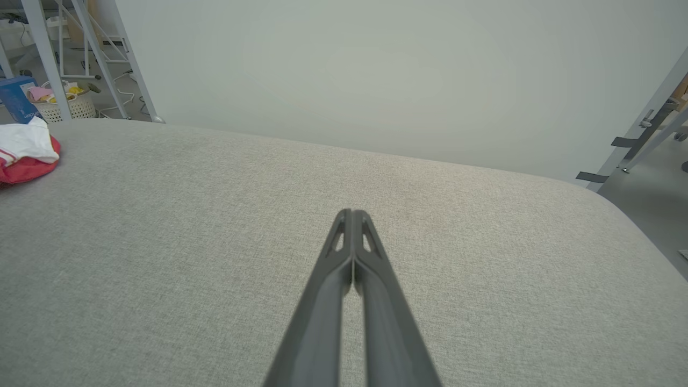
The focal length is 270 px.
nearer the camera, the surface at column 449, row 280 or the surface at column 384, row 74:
surface at column 449, row 280
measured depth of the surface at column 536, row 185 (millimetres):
405
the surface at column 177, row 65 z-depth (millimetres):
657
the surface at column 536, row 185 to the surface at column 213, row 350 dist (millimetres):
466
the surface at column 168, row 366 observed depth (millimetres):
183
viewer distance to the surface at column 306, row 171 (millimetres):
374
